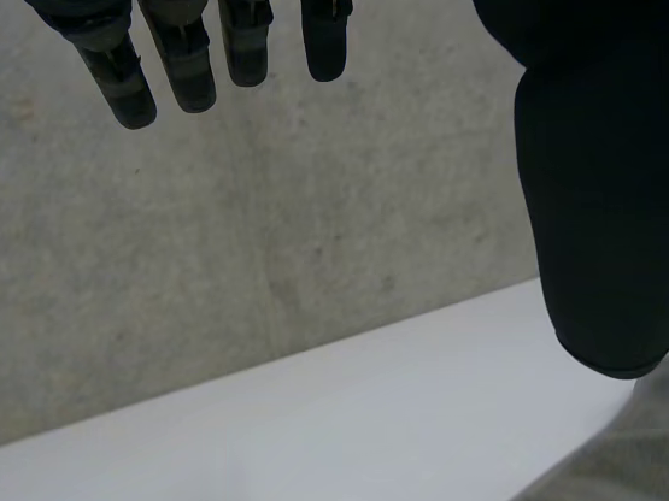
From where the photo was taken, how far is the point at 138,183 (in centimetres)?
64.7

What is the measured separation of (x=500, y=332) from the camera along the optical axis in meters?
0.67

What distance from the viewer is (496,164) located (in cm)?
87.5

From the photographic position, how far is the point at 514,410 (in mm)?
464

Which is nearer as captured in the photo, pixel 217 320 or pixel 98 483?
pixel 98 483

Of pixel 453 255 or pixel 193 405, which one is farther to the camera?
pixel 453 255

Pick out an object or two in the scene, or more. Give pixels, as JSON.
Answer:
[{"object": "towel", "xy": [632, 471]}]

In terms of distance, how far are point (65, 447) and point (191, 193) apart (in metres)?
0.36

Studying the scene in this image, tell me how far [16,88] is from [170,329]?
36.1 centimetres

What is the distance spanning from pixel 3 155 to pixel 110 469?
39.8cm

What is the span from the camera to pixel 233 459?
472 millimetres

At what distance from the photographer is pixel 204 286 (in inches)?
27.26

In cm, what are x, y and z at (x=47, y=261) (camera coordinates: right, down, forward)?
(-37.0, 1.5, 61.3)

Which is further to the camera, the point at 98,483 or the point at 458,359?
the point at 458,359

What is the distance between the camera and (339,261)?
0.77 meters

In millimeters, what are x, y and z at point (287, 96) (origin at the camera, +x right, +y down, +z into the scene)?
(-70, -231, 717)

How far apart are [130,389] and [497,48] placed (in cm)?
83.5

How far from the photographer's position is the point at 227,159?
0.69 metres
